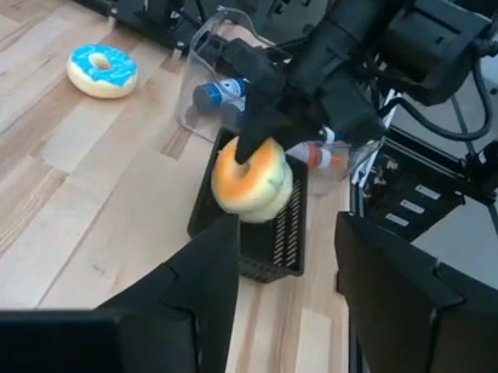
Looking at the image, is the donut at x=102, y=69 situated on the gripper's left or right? left
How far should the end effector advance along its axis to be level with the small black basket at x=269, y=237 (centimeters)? 27.2
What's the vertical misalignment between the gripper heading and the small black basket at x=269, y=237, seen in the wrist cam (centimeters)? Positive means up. -16.9
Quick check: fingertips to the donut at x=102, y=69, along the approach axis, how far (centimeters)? 38.2
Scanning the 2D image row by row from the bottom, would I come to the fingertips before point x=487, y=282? no
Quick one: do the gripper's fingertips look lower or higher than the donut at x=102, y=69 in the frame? lower
